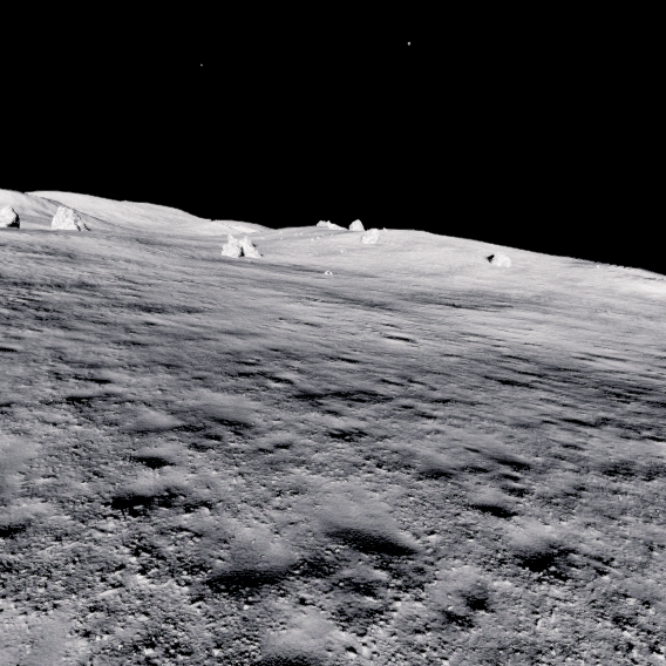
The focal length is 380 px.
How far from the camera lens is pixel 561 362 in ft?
58.6

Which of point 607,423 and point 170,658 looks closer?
point 170,658

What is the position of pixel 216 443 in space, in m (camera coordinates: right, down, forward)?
(-2.24, 2.12, 7.24)

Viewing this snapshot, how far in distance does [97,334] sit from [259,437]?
8.95 meters

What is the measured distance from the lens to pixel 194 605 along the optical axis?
13.3ft

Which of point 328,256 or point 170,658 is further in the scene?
point 328,256

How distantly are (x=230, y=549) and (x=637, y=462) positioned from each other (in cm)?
915

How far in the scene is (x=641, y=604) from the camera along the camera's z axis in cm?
478

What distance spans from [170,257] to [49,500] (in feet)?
140

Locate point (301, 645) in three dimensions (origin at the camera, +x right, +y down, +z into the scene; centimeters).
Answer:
(-31, 312, 379)

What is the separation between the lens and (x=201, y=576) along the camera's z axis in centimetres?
442

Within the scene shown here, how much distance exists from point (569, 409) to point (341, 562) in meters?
9.86

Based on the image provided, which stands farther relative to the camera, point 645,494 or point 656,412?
point 656,412

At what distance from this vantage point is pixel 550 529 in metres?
5.98

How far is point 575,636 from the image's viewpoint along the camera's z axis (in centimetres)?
425

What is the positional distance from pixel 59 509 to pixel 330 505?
148 inches

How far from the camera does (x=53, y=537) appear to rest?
4692 millimetres

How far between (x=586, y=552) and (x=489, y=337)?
687 inches

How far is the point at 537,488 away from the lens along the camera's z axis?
7.08m

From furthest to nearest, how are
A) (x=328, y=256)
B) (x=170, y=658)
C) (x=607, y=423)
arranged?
(x=328, y=256) > (x=607, y=423) > (x=170, y=658)

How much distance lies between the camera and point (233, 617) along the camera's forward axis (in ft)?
13.1

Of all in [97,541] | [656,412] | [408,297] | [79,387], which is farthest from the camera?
[408,297]

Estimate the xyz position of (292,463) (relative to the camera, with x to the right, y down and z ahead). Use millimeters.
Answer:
(-738, 2387, 6896)
